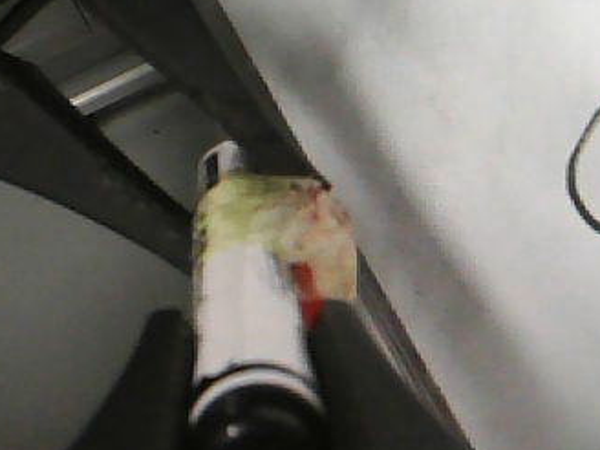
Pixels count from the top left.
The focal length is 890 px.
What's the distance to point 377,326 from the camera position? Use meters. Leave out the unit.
0.295
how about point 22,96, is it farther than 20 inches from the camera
no
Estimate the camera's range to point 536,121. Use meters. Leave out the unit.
0.242
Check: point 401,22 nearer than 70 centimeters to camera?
yes
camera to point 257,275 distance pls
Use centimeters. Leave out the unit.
11.9
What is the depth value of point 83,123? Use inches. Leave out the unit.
7.4
